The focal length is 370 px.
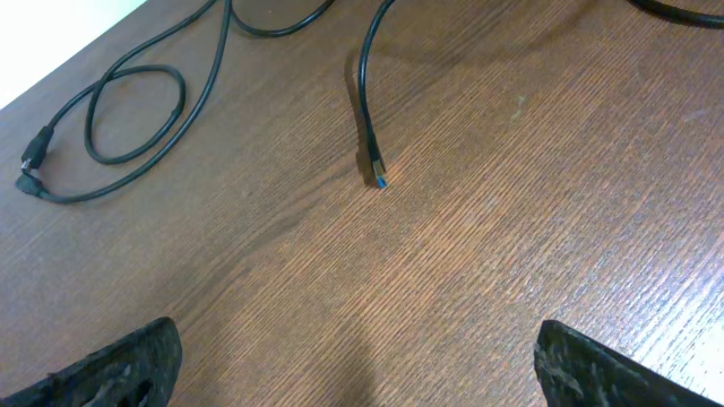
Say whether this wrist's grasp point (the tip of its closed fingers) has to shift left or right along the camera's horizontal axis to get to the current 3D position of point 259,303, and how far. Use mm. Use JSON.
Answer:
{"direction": "left", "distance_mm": 60}

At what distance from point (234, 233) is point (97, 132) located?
0.714ft

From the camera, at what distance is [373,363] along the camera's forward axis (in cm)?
19.0

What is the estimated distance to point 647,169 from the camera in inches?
7.99

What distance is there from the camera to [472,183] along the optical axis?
0.742ft

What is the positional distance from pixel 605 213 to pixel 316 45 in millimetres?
266

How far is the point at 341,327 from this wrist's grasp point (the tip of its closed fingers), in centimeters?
11.5

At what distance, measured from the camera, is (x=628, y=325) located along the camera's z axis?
0.170 metres

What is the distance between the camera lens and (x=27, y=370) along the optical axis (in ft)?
0.793

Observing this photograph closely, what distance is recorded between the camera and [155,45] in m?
0.411

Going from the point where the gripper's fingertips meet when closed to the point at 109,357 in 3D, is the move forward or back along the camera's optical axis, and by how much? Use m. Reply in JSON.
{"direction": "back", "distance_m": 0.024}

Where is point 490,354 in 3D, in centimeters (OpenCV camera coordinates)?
(6.4, 7.4, 17.9)

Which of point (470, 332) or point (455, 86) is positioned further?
point (455, 86)

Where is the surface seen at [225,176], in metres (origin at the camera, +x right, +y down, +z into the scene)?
(-0.102, -0.020, 0.282)

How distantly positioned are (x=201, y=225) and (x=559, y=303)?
0.231 m

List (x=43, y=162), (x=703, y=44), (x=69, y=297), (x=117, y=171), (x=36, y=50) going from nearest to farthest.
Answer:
(x=703, y=44) → (x=69, y=297) → (x=117, y=171) → (x=43, y=162) → (x=36, y=50)

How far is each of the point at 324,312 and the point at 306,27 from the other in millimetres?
274

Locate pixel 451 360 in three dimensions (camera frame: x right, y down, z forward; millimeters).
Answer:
(46, 78, 182)

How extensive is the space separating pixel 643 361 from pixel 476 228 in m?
0.095

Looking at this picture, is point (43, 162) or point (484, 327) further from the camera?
point (43, 162)

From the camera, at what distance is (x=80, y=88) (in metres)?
0.406

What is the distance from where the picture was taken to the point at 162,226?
0.274 metres

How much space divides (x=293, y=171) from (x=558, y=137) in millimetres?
177

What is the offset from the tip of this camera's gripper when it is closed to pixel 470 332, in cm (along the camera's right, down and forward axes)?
(5.7, 3.1, 9.1)

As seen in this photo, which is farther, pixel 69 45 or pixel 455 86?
pixel 69 45

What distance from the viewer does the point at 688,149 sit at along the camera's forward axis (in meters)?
0.203

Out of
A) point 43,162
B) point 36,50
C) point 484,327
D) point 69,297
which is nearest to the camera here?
point 484,327
